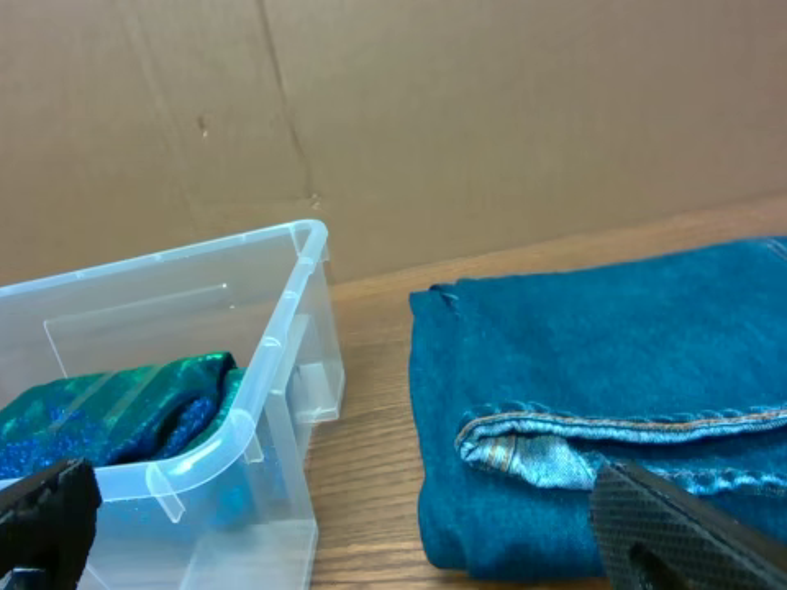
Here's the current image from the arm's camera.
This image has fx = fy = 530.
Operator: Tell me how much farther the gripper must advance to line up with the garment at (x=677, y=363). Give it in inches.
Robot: ~7.3 in
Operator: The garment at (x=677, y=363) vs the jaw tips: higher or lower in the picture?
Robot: higher
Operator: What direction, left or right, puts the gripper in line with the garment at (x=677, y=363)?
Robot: right
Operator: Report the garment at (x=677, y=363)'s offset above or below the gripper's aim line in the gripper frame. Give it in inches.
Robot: 3.5 in down
